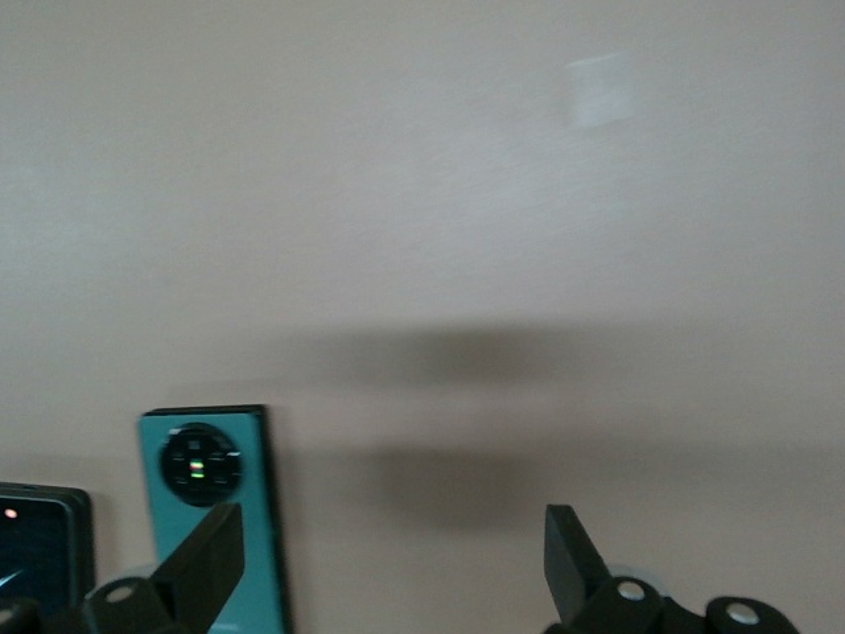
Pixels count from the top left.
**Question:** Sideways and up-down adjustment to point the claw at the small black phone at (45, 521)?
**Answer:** 0.205 meters left and 0.060 meters down

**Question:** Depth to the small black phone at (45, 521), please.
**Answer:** 0.286 meters

